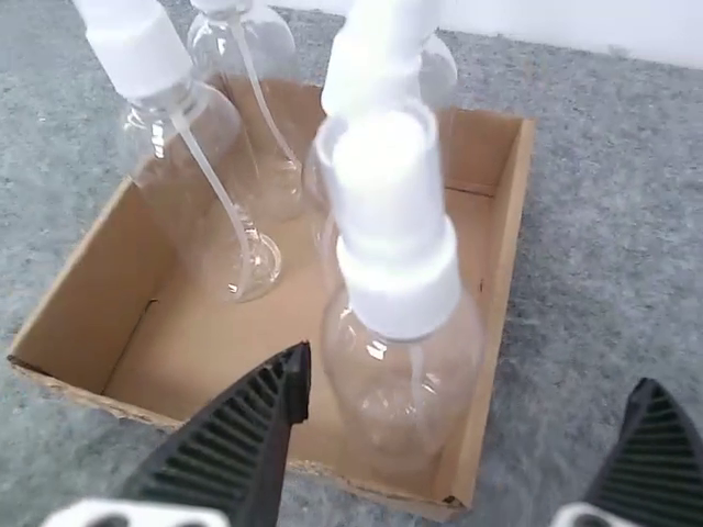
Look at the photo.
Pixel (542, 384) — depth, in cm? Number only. 23
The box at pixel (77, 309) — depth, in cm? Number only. 22
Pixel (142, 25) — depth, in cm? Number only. 16
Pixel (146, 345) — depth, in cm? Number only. 26
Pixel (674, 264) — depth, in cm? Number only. 27
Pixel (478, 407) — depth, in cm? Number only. 17
